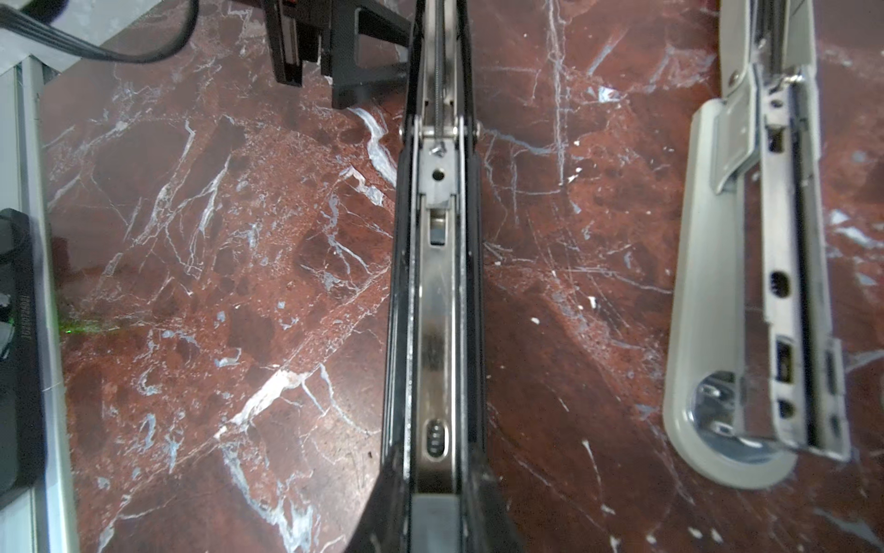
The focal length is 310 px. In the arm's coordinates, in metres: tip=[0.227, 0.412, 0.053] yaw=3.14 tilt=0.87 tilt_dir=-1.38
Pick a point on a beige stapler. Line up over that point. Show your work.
Beige stapler: pixel (709, 287)
Going straight down, the gripper lands at: (427, 456)
Offset right in the picture: about 0.107 m
Offset up in the picture: about 0.054 m
Picture right, in the arm's axes = (cos(yaw), sin(yaw)) = (cos(3.14), sin(3.14)) = (-1.000, 0.002)
Picture up, in the arm's axes = (-sin(yaw), cos(yaw)) = (-0.002, -1.000)
Move = offset right * picture right + offset up * picture up = 0.107 * (-1.000, 0.002) + 0.054 * (-0.002, -1.000) = (-0.107, -0.054) m
New position = tip + move = (0.227, 0.412) + (-0.107, -0.054) = (0.120, 0.358) m
Length of the move = sqrt((-0.107)^2 + (-0.054)^2) = 0.120 m
Lined up already (within 0.02 m)? 0.120 >= 0.02, so no
